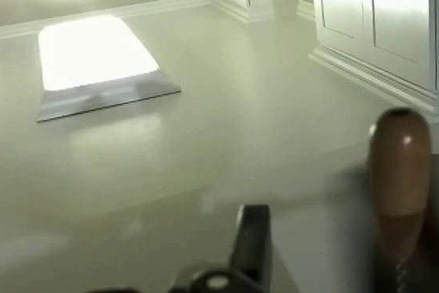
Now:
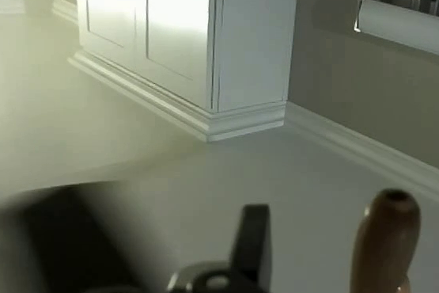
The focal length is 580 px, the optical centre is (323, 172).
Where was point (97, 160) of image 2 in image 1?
[330, 144]
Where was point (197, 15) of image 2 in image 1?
out of view
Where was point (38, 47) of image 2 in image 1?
[284, 46]
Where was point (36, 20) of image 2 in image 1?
[284, 23]
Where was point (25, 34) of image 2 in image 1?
[275, 36]
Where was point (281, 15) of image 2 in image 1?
out of view
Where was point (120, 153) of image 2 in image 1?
[351, 137]
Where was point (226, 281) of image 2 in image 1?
on the gripper
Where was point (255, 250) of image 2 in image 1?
on the gripper
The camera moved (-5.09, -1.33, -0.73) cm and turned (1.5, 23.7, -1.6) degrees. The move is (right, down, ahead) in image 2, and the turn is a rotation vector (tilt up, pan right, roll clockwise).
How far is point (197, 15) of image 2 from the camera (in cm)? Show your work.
Match in image 1: out of view, so can't triangulate
Depth ≈ 173.1 cm
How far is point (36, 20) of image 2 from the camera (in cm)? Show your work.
Match in image 1: (284, 23)
Lens distortion: small
With the camera's turn undone = (284, 23) rotated by (-1.5, -23.7, 1.6) degrees = (27, 17)
Shift in x = 27 - 36 = -9 px, too small to triangulate
Depth ≈ 296.9 cm
